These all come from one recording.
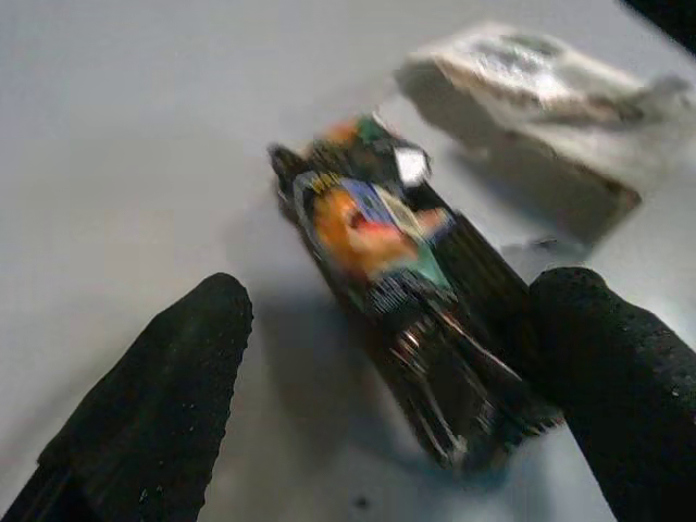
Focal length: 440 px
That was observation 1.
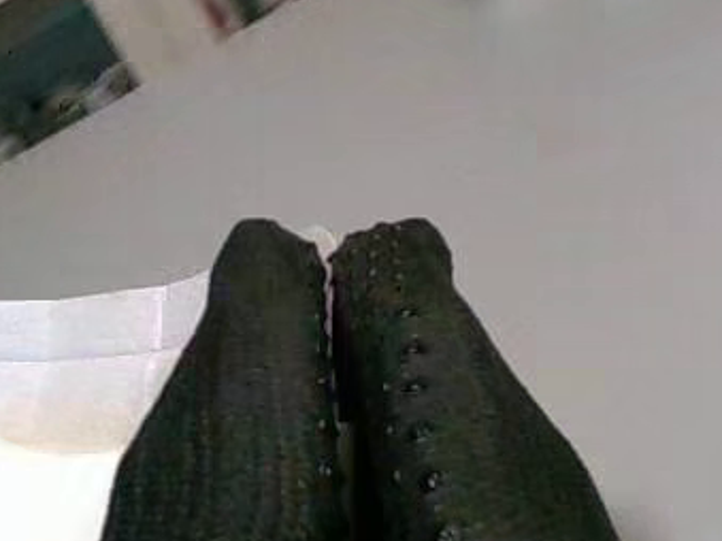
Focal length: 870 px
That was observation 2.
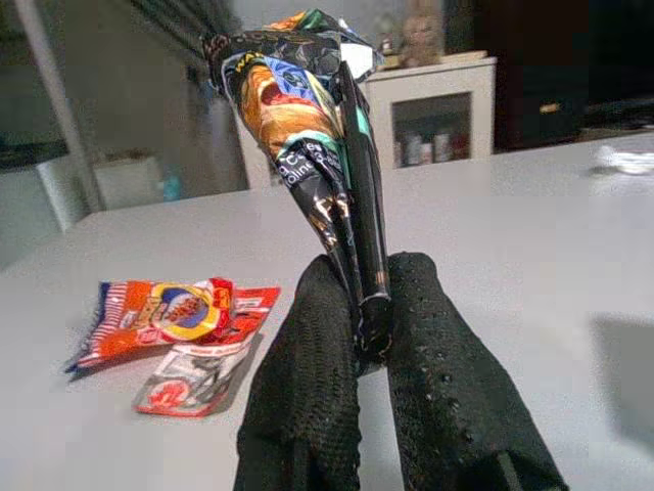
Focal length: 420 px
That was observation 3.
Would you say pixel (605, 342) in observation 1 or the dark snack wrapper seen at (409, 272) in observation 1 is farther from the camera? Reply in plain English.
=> the dark snack wrapper seen at (409, 272) in observation 1
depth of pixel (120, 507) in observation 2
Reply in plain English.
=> 6.3 cm, roughly.
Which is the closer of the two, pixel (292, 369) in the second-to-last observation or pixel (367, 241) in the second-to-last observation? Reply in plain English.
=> Pixel (292, 369) in the second-to-last observation is the nearer one.
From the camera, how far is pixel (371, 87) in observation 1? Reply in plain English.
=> Somewhere near 22.3 cm.
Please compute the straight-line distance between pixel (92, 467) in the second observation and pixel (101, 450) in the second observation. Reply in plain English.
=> 1.6 cm or so.
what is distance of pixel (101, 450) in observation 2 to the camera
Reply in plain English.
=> That's 13.7 cm.
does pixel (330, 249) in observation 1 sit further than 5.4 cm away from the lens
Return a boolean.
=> True
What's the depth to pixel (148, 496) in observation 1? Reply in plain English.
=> Depth: 5.9 cm.
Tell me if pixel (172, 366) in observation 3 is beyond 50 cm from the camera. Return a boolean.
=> False
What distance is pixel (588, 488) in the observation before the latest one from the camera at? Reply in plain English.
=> Roughly 6.6 cm from the viewpoint.
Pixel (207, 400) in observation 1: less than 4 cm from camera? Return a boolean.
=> False
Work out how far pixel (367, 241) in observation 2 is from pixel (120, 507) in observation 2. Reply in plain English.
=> Looks like 4.5 cm.
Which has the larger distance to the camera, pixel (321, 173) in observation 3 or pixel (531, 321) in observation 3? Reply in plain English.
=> Pixel (531, 321) in observation 3 is deeper.
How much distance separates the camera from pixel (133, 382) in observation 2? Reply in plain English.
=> Approximately 14.0 cm.
